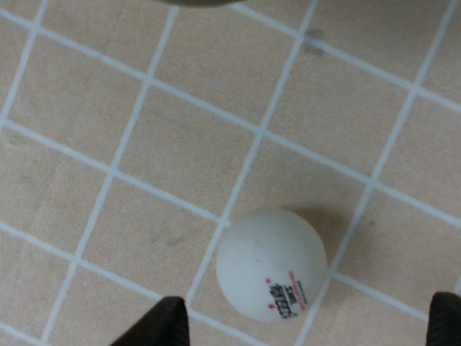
- Would a ruler show the ball at (270, 250) as wider than 20 millimetres?
A. Yes
B. No
- A
- Where along the depth axis is the ball at (270, 250), counting from the camera?
A. 170 millimetres
B. 265 millimetres
- A
